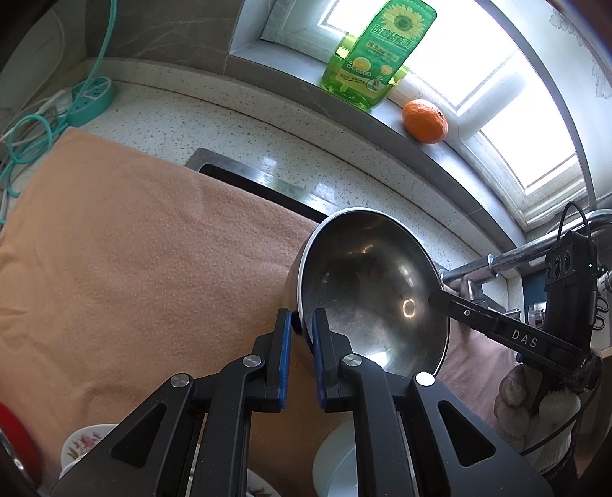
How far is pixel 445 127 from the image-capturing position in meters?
0.26

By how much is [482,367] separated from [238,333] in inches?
14.62

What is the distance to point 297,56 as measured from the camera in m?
0.28

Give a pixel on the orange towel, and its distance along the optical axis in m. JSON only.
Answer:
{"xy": [126, 245], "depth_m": 0.158}

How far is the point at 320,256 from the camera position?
17.5cm

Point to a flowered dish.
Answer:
(82,445)

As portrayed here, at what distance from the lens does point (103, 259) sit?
0.14 meters

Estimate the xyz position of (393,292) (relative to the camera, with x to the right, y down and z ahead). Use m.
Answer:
(0.082, 0.034, 0.197)

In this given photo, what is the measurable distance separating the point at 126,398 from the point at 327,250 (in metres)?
0.20

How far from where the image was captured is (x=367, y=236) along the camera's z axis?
190 mm

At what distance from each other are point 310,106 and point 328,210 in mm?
154

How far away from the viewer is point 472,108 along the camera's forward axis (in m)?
0.28

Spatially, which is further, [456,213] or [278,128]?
[456,213]

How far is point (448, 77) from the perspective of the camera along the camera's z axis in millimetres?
268

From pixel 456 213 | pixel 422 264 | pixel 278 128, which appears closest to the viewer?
pixel 422 264

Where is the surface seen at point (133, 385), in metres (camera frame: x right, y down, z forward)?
(-0.127, 0.099, 0.123)

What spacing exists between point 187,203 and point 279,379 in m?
0.18

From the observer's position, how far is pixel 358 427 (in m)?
0.05

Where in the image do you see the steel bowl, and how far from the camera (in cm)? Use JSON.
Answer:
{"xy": [367, 291], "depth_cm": 19.3}

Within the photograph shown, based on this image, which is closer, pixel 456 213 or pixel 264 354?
pixel 264 354
